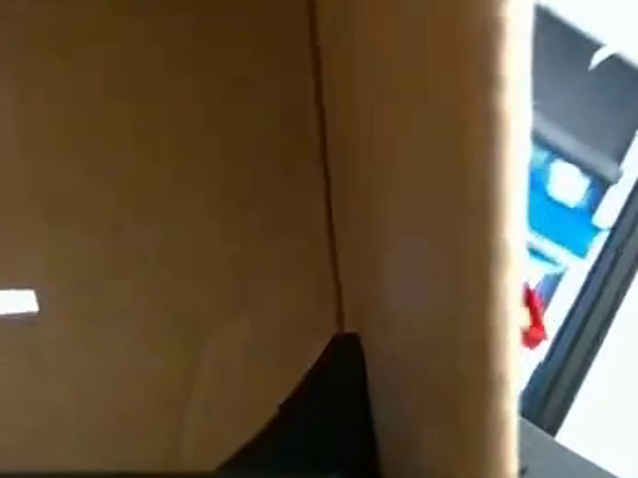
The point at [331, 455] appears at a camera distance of 63 mm.
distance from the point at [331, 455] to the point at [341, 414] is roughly 10 mm
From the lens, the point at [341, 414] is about 72 mm away.
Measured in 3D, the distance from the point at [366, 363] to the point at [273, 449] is 32 mm.
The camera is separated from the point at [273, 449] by 63 mm.
